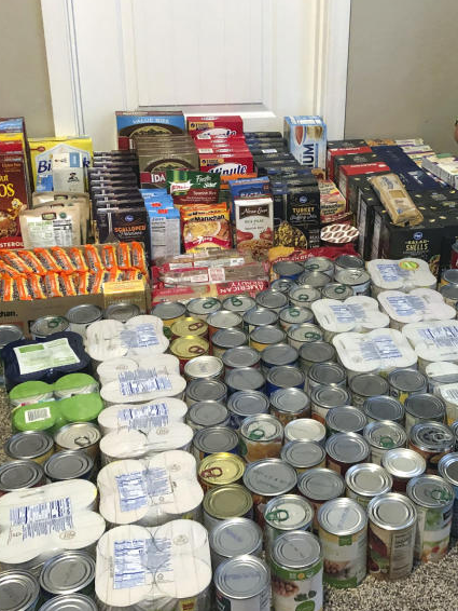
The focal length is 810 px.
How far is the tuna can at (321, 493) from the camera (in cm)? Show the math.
Edge pixels: (326, 467), (314, 523)
True size ≈ 9.3 cm
Size in pixels = √((326 - 314)² + (523 - 467)²) = 57 px
Depth = focal length · true size / size in pixels = 810 · 9.3 / 57 = 132.2 cm
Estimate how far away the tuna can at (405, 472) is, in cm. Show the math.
Edge pixels: (381, 463), (426, 463)
True size ≈ 7.7 cm
Size in pixels = 426 - 381 = 45 px
Depth = focal length · true size / size in pixels = 810 · 7.7 / 45 = 138.6 cm
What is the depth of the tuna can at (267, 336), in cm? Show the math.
Edge pixels: (249, 344), (284, 331)
True size ≈ 7.9 cm
Size in pixels = √((284 - 249)² + (344 - 331)²) = 37 px
Depth = focal length · true size / size in pixels = 810 · 7.9 / 37 = 172.9 cm
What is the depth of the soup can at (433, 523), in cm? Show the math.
Edge pixels: (427, 474), (440, 559)
True size ≈ 14.2 cm
Size in pixels = √((440 - 427)² + (559 - 474)²) = 86 px
Depth = focal length · true size / size in pixels = 810 · 14.2 / 86 = 133.7 cm
